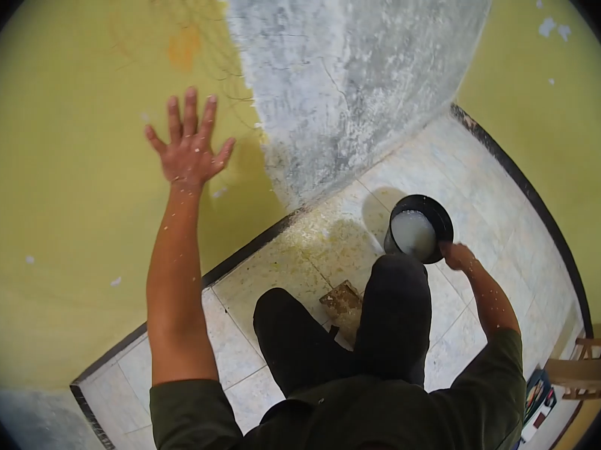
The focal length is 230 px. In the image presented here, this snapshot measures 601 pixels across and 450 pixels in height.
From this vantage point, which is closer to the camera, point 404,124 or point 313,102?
point 313,102

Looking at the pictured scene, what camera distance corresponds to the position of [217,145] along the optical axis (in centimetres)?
38.5

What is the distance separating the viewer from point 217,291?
2.892 ft

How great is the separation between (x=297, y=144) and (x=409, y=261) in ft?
1.26

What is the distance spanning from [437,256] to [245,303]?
72.5 cm

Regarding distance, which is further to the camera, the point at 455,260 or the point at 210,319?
the point at 210,319

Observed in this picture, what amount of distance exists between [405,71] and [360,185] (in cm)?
54.6

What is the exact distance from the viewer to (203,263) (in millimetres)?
721

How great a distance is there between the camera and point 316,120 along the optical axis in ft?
1.69

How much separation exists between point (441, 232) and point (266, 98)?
0.71 metres

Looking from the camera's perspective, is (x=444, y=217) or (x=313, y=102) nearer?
(x=313, y=102)

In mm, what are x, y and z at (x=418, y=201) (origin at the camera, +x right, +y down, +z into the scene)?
(414, -83, 733)

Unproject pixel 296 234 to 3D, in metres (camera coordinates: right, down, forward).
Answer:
(-0.018, 0.038, 0.932)

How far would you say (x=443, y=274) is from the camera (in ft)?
2.69

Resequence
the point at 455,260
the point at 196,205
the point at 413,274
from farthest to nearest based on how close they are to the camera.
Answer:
the point at 455,260, the point at 413,274, the point at 196,205

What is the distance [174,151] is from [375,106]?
22.75 inches

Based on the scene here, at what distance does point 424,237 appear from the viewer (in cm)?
72.2

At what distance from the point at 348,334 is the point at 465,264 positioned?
502 mm

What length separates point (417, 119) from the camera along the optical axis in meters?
0.90

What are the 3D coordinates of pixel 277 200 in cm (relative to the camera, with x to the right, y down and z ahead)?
(-7.1, -7.7, 71.7)

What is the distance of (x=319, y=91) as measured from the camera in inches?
17.18

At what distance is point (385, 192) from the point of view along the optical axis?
0.96 meters

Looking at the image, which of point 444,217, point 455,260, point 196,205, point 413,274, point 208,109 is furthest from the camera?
point 444,217
